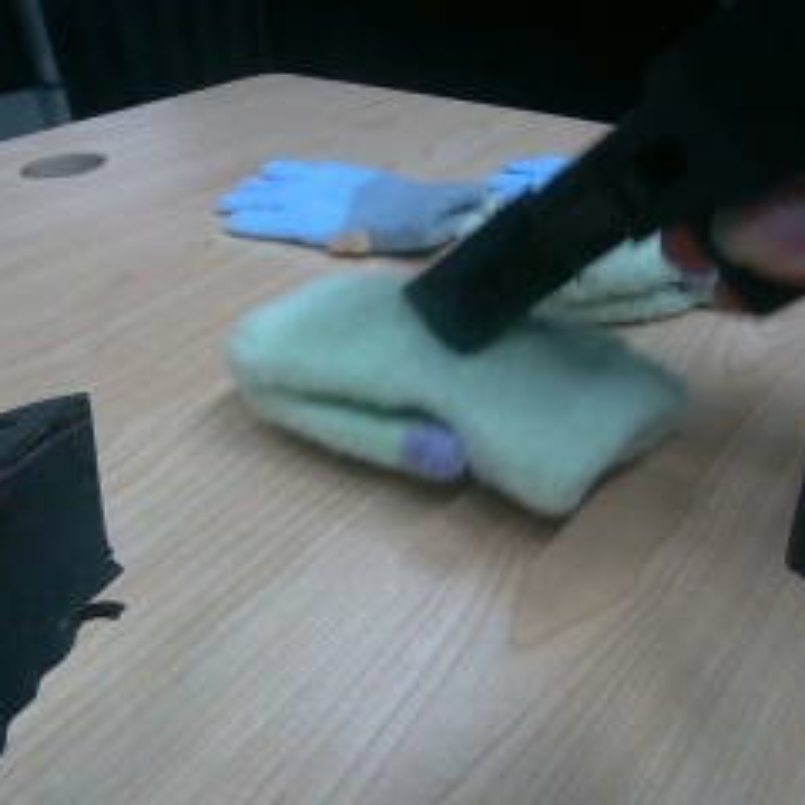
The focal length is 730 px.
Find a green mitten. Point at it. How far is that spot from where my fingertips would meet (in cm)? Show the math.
Where the fingertips would meet: at (441, 451), depth ≈ 11.4 cm
Green mitten: at (545, 410), depth ≈ 17.4 cm
Forward = object depth - fingertip depth = 17.4 - 11.4 = 6.0 cm
Right of the fingertips ≈ 3.0 cm
Down from the fingertips ≈ -0.6 cm
Total distance = sqrt(forward^2 + right^2 + down^2) = sqrt(6.0^2 + 3.0^2 + (-0.6)^2) = 6.7 cm
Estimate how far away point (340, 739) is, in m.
0.14
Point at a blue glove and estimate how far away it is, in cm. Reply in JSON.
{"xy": [340, 209], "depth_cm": 33.0}
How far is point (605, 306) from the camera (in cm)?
25.2
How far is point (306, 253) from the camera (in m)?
0.32
